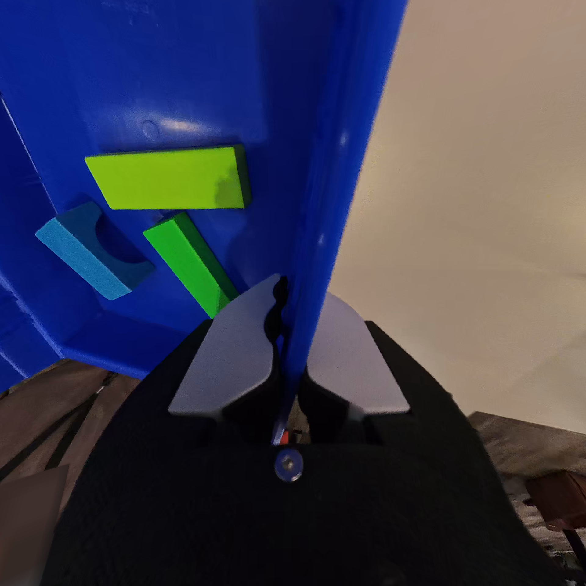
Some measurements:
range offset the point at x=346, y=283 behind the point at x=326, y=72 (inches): 8.4
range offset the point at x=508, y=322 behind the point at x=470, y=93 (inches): 5.3
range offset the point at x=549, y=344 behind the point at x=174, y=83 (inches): 8.8
